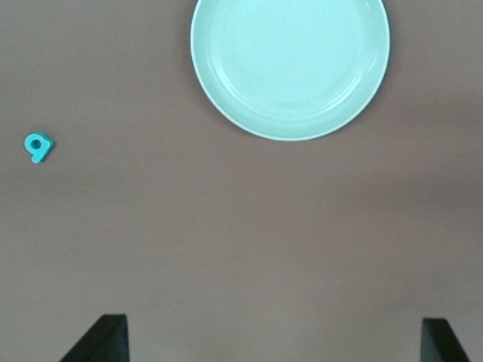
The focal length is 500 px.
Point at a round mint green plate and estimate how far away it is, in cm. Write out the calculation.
Location: (290, 26)
Opposite edges: (191, 39), (389, 39)
Size in the image = 389 - 191 = 198 px
Physical size ≈ 19.8 cm
Depth = focal length * physical size / size in the image = 500 * 19.8 / 198 = 50.0 cm
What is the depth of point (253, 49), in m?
0.516
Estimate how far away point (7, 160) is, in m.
0.551
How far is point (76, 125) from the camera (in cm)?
54.1
